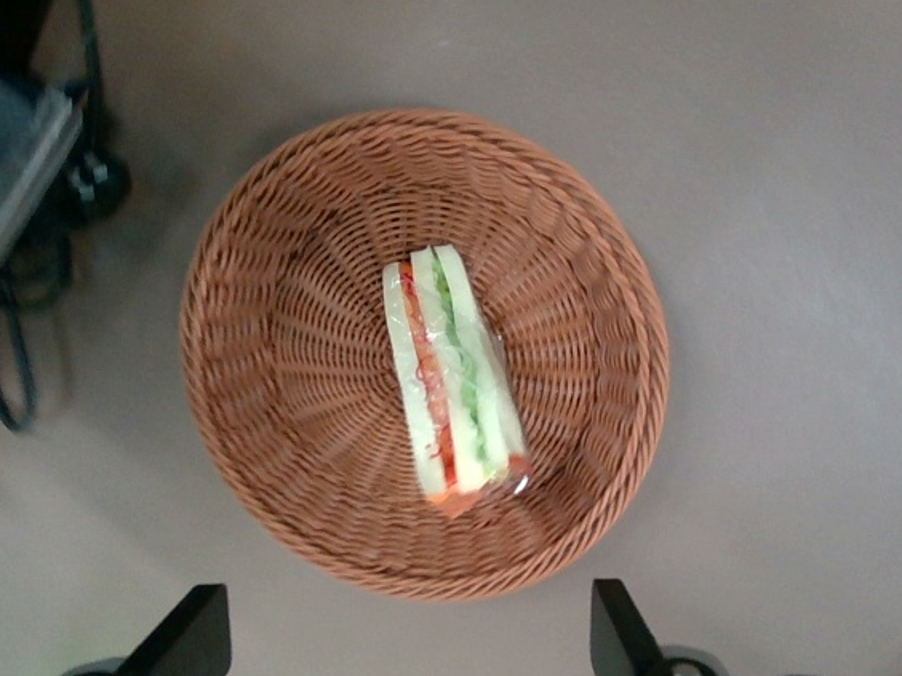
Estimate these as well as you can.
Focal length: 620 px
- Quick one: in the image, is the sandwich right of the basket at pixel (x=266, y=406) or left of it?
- Right
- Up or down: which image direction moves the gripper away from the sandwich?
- Down
